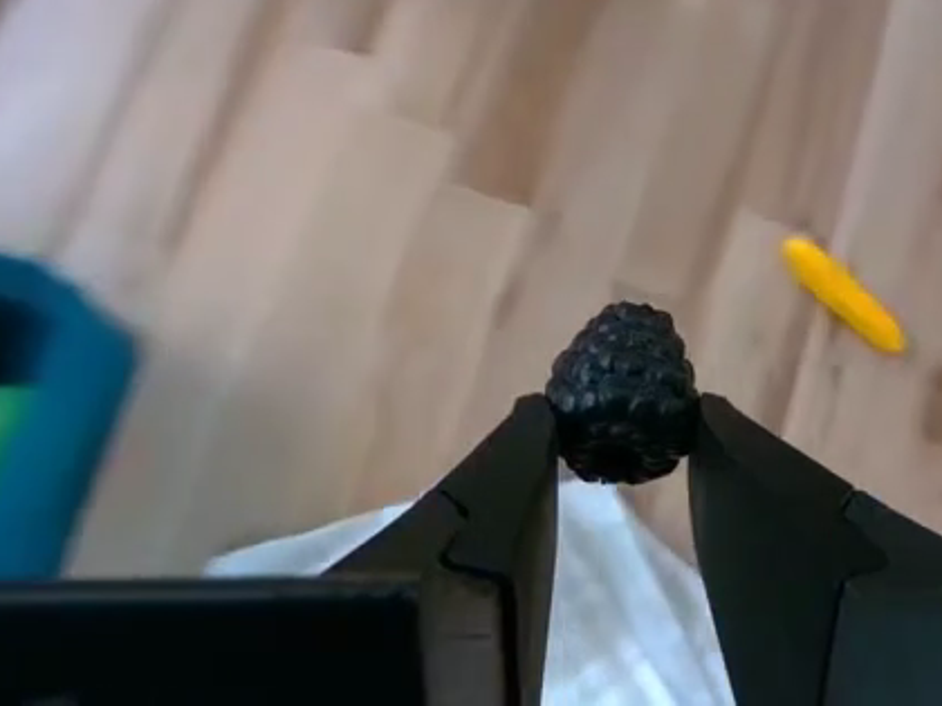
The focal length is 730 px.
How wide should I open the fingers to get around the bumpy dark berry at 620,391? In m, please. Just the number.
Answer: 0.021
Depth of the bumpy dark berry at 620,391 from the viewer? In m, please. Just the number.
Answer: 0.101
